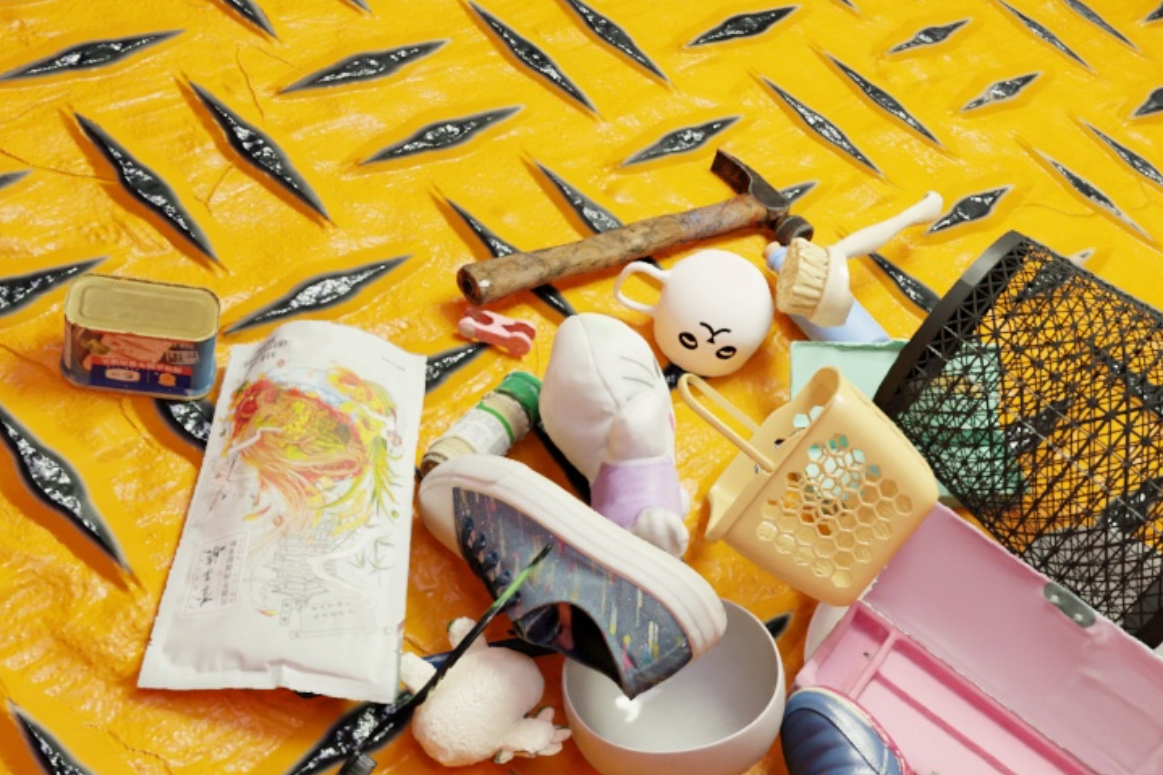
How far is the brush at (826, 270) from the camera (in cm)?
119.0
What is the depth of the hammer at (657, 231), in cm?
118.8
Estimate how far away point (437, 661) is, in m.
0.897
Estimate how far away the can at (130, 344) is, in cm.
97.0
